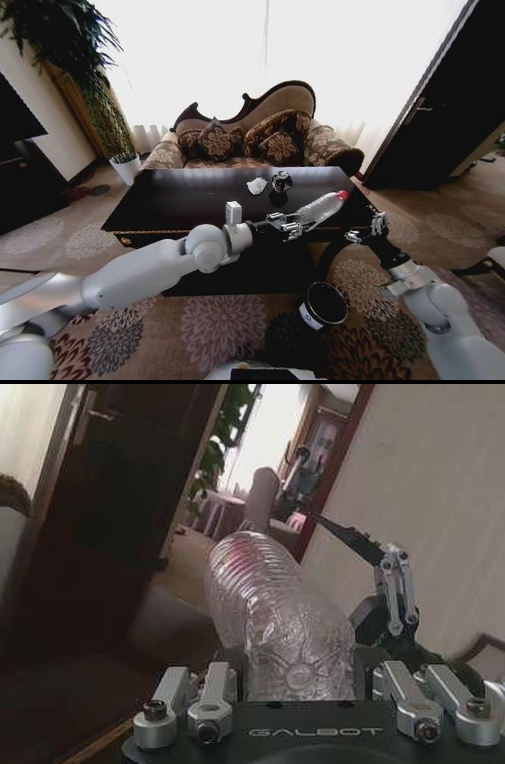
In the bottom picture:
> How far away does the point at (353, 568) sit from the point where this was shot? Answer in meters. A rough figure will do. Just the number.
2.34
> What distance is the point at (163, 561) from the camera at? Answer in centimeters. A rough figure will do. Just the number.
329
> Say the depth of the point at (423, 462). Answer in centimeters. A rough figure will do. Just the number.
225
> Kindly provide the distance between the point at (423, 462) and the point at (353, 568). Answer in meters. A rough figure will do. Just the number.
0.61
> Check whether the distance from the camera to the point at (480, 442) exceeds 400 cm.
No.
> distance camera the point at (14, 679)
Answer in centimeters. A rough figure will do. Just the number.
40
